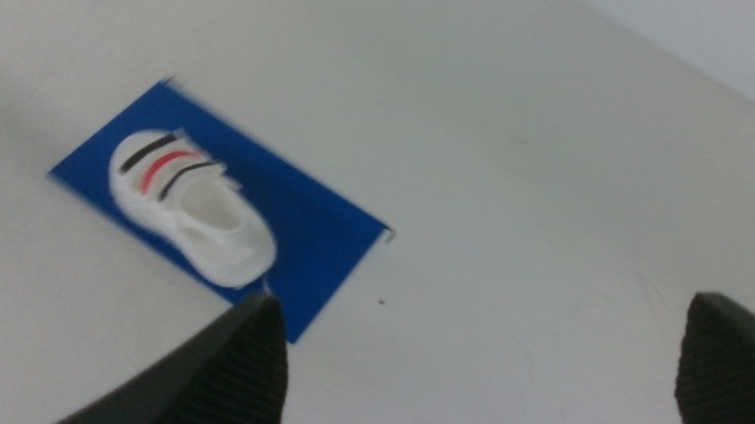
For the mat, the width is ten centimetres.
